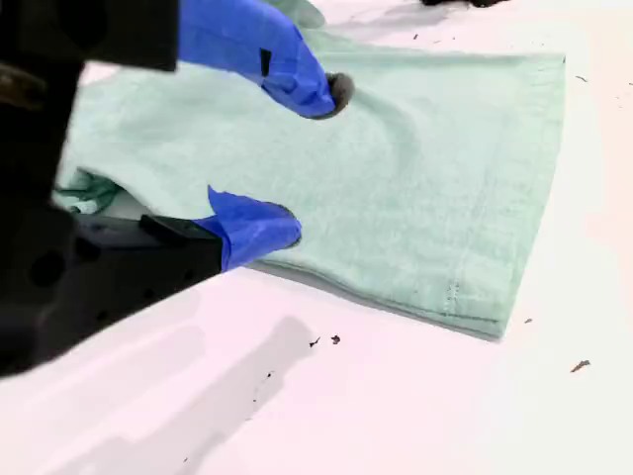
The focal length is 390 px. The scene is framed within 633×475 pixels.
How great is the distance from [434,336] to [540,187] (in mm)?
122

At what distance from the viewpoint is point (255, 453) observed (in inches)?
7.35

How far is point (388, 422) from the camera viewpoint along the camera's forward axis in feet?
0.607

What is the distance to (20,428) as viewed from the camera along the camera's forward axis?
0.212m

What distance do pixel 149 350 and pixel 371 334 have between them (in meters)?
0.131

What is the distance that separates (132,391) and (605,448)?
233mm

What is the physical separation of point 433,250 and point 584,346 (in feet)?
0.286

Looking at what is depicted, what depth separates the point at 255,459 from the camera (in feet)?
0.607

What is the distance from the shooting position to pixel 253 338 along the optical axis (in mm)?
223

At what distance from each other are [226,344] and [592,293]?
20.2cm

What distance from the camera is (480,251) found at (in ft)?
0.730

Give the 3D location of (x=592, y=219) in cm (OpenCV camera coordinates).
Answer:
(16.2, -1.4, 22.9)

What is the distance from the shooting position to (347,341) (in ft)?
0.696

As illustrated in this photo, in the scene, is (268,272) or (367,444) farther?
(268,272)

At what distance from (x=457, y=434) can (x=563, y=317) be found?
83 mm

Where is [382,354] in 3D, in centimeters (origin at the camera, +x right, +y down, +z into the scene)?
(3.3, 5.9, 20.5)

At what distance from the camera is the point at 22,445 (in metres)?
0.207

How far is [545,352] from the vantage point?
0.627 ft

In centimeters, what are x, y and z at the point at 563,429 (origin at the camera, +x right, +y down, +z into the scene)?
(10.8, 8.3, 17.1)
